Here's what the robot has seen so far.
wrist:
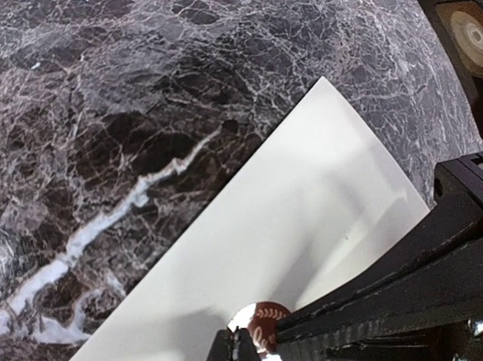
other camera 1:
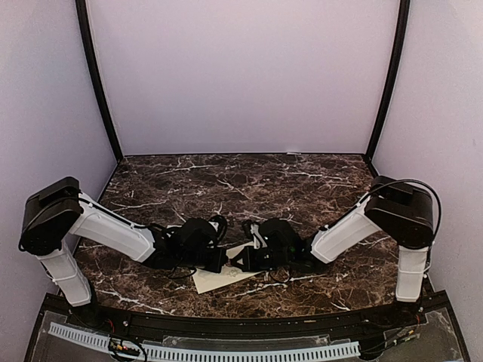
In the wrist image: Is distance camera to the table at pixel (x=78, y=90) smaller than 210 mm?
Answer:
yes
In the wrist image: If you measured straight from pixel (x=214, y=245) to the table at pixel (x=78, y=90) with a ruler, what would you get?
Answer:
Approximately 70 mm.
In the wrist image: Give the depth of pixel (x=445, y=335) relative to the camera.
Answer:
Roughly 85 mm.
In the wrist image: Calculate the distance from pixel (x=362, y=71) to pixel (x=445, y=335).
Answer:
About 131 mm apart.
